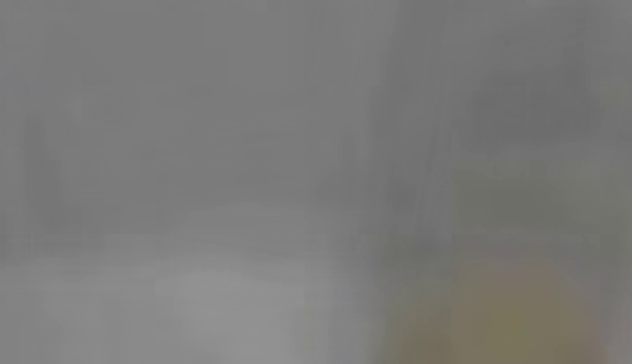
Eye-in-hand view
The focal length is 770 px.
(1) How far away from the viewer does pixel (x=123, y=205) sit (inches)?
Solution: 9 inches.
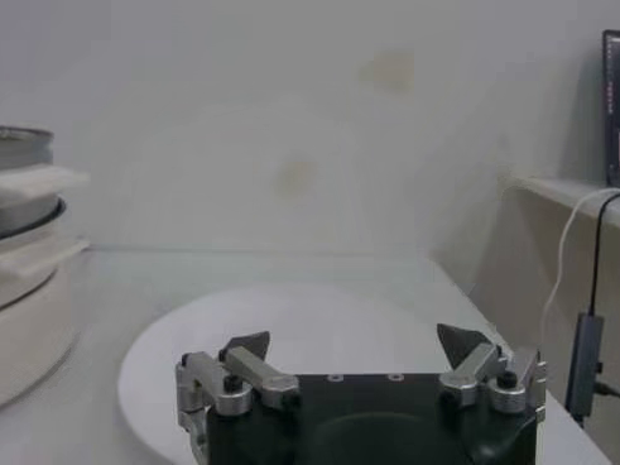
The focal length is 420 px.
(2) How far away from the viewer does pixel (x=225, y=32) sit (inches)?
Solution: 26 inches.
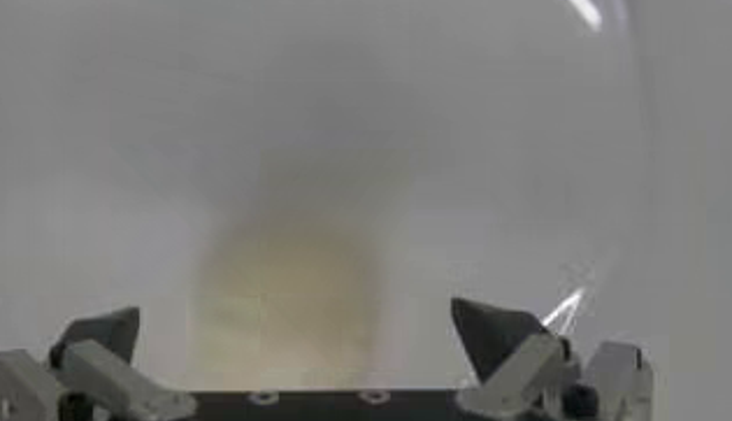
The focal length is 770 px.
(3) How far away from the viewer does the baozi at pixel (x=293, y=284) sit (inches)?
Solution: 14 inches.
